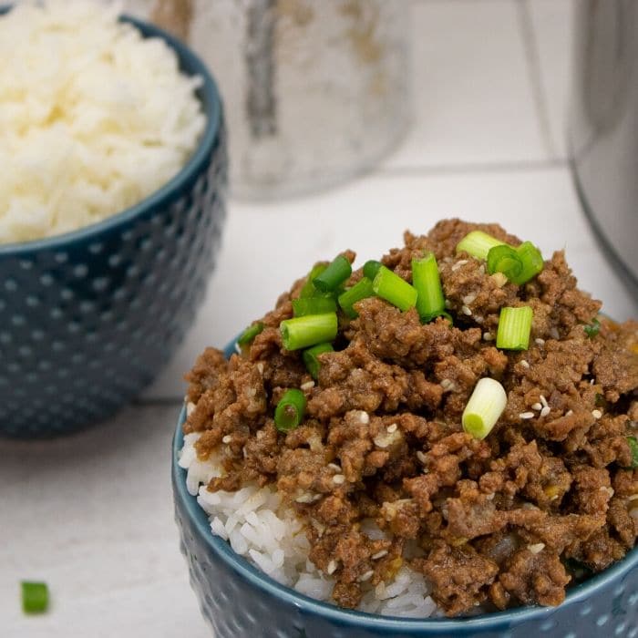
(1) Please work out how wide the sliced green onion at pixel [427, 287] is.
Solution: 0.6 centimetres.
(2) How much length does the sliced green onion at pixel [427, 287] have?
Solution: 1.5 centimetres.
